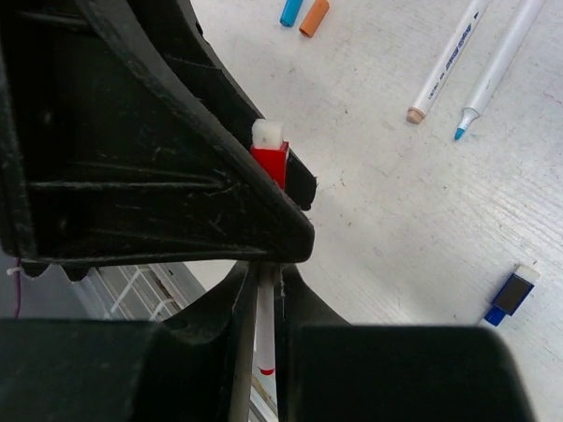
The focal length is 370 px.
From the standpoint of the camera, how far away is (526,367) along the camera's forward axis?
21.7 cm

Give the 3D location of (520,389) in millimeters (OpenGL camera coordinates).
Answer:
(21, -15, -31)

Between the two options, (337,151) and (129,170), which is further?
(337,151)

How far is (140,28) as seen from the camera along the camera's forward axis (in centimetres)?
9.3

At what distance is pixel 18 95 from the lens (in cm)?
8.5

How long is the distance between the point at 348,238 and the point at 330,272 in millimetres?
31

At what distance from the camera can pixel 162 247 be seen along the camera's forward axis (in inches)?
4.34

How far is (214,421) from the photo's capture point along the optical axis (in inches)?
2.59

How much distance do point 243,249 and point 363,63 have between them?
0.758 ft

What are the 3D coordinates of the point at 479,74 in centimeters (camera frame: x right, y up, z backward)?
(13.5, 9.3, -24.9)

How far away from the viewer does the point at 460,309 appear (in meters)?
0.238

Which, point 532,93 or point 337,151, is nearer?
point 532,93

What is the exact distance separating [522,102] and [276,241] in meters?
0.212

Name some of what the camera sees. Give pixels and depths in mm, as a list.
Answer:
- thin white pen (266, 327): 133 mm
- orange cap (314, 15): 307 mm
- loose blue cap (291, 7): 319 mm

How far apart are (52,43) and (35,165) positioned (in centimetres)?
3.0

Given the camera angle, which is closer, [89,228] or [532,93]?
[89,228]

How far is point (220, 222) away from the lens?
0.376ft

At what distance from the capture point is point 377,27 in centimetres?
28.8
